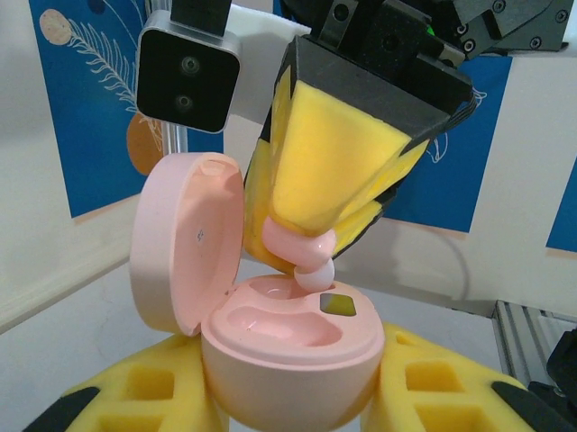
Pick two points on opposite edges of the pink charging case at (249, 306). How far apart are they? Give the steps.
Physical size ≈ 5.7 cm
Opposite edges: (141, 194), (354, 415)
Apparent size = √((354 - 141)² + (415 - 194)²) = 307 px
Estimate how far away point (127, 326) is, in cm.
56.0
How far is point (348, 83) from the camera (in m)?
0.11
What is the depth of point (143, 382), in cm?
6.8
